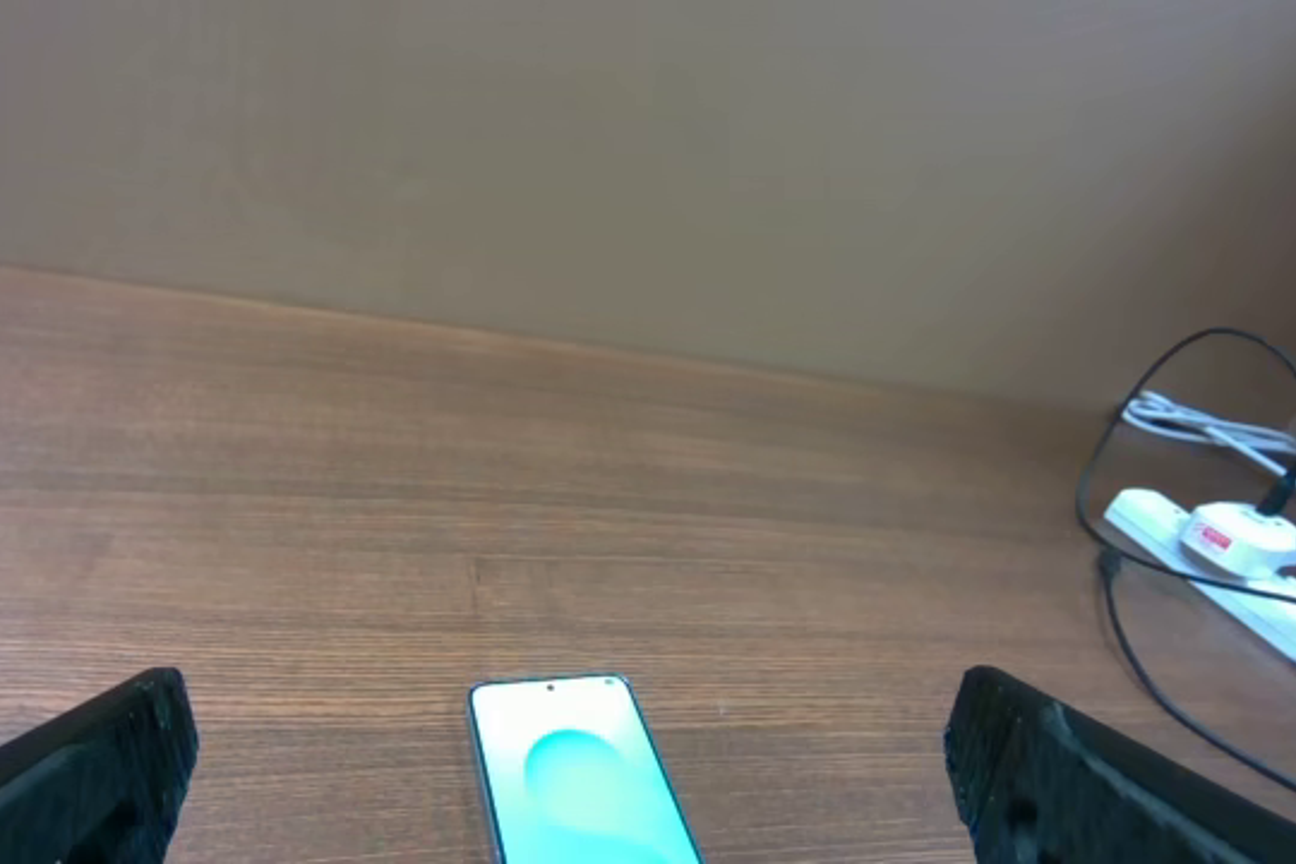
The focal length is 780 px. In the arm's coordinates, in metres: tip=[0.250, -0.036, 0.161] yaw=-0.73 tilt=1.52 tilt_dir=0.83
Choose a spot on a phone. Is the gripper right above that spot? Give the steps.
Phone: pixel (584, 807)
Where the gripper would land: below the image
Offset right in the image ≈ 0.043 m
Offset up in the image ≈ 0.107 m
Image right, in the arm's axes = (cos(yaw), sin(yaw)) = (cos(-0.73), sin(-0.73)) = (0.745, -0.667)
Image up, in the arm's axes = (-sin(yaw), cos(yaw)) = (0.667, 0.745)
Move = offset right × image right + offset up × image up = 0.043 × (0.745, -0.667) + 0.107 × (0.667, 0.745) = (0.103, 0.051) m
Goal = tip + move = (0.250, -0.036) + (0.103, 0.051) = (0.353, 0.015) m
Distance to move = √(0.103² + 0.051²) = 0.115 m
Lined up (within 0.02 m)? 0.115 ≥ 0.02, so no
